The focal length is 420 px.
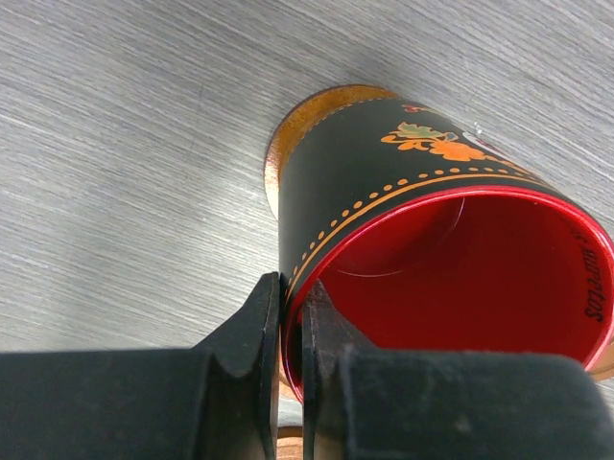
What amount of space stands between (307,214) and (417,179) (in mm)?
38

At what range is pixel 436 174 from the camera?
0.109 metres

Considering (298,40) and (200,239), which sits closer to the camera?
(298,40)

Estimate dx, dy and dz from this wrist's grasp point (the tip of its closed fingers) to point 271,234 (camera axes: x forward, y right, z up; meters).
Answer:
(0.133, -0.018, 0.016)

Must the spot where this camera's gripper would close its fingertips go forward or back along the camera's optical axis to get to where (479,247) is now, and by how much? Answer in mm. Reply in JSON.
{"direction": "forward", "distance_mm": 27}

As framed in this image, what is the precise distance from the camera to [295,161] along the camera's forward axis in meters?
0.177

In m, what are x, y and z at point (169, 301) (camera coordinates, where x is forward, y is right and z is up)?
(0.296, -0.100, -0.052)

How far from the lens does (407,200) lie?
10.3 cm

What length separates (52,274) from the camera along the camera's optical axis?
277 millimetres

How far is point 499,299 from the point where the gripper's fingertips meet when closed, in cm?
8.3

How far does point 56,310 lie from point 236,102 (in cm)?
19.8

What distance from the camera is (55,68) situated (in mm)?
224

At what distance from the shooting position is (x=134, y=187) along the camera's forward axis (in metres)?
0.258

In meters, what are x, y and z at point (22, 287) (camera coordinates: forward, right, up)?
(0.279, -0.197, -0.040)

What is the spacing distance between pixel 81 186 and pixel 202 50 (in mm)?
113

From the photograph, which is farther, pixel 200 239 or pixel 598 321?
pixel 200 239

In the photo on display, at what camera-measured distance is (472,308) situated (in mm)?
170

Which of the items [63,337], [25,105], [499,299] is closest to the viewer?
[499,299]

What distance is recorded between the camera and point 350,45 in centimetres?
23.6

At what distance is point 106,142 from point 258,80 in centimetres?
9.8

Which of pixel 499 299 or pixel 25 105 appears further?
pixel 25 105

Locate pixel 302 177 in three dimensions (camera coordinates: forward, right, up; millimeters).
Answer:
(156, -2, 20)

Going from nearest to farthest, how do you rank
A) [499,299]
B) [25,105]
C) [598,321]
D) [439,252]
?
[598,321] → [499,299] → [439,252] → [25,105]

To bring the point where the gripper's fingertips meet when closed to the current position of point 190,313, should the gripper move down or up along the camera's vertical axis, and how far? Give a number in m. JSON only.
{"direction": "down", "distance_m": 0.043}

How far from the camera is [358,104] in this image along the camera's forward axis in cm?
18.0

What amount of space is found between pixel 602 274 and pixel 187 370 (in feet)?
0.425

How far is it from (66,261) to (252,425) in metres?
0.259
